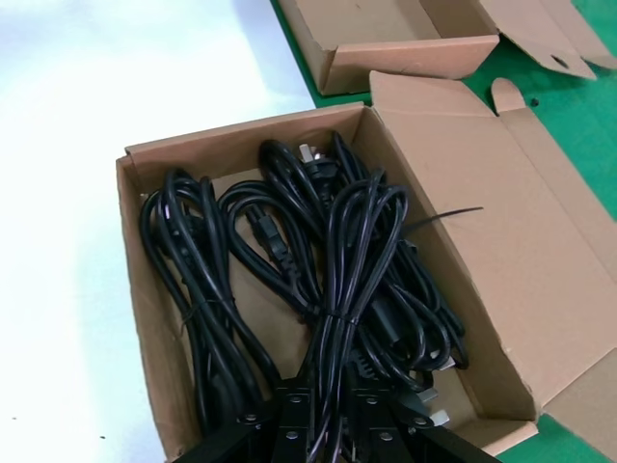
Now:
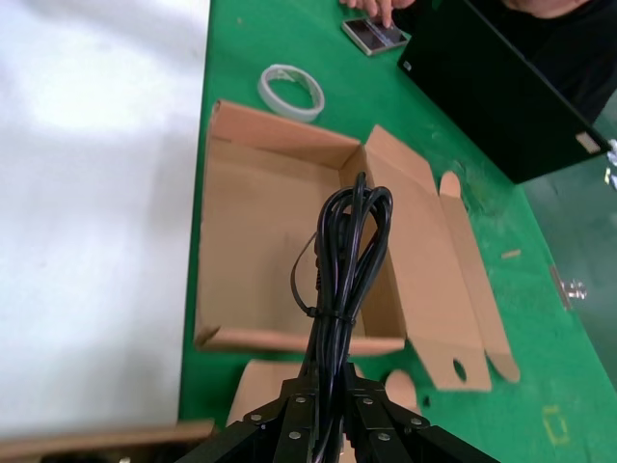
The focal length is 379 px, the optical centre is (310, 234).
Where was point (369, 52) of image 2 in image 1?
out of view
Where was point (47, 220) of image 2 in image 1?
[169, 38]
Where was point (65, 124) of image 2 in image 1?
out of view
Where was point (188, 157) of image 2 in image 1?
out of view
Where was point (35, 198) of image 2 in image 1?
[152, 25]
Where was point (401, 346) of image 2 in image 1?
[497, 41]
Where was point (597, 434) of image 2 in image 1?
out of view
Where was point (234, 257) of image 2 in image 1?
[321, 30]
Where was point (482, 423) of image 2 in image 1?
[595, 110]
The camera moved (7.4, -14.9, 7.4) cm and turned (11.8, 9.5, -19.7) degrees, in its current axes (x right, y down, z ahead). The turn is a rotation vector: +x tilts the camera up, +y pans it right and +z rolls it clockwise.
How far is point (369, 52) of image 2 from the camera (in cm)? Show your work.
Match in image 1: out of view, so can't triangulate
Depth by eye ≈ 66.6 cm
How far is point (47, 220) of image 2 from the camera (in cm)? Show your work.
Match in image 1: (169, 38)
Lens distortion: small
Without the rotation = (169, 38) rotated by (-11.8, -9.5, 19.7) degrees = (172, 75)
Shift in y = 75 − 220 = -145 px
Pixels from centre = 75 − 234 = -159 px
Depth = (focal length × move down − pixels from centre × move ahead) / shift = (379 × (-14.9) − (-159) × 7.4) / (-145) = (-5647.1 − (-1176.6)) / (-145) = -4470.5 / (-145) = 30.8 cm
